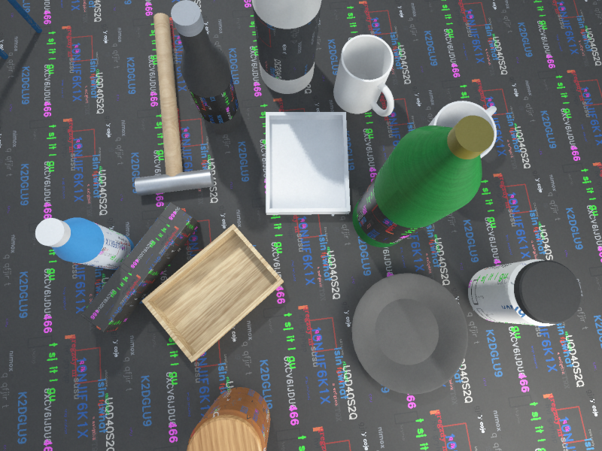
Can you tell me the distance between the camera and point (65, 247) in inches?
17.35

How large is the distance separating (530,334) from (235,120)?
1.783 feet

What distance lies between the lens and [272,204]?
60.3 cm

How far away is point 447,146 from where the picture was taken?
31.8 centimetres

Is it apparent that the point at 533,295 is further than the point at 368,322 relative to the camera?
No

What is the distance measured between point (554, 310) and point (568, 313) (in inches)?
0.63

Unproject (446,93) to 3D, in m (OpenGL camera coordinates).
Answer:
(0.240, 0.218, -0.653)

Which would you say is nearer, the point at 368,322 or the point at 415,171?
the point at 415,171

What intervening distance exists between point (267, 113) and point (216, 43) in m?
0.159

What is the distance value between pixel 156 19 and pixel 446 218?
559 mm

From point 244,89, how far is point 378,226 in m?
0.326

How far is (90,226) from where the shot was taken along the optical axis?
0.469 m

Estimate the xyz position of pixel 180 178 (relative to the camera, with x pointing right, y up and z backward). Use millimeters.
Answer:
(-178, 69, -582)

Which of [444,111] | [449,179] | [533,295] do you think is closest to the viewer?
[449,179]

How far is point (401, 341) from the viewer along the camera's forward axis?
0.569 m

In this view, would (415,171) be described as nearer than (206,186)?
Yes

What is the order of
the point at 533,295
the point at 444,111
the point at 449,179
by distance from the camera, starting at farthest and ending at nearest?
the point at 444,111, the point at 533,295, the point at 449,179

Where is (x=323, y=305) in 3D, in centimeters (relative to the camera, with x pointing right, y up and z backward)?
(3.4, -11.7, -57.9)

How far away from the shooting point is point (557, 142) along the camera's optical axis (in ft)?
2.106

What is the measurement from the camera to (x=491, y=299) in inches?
20.36

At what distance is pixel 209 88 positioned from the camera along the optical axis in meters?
0.493

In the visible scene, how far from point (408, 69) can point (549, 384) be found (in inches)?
20.76

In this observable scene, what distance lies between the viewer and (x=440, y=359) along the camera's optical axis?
56.0 cm
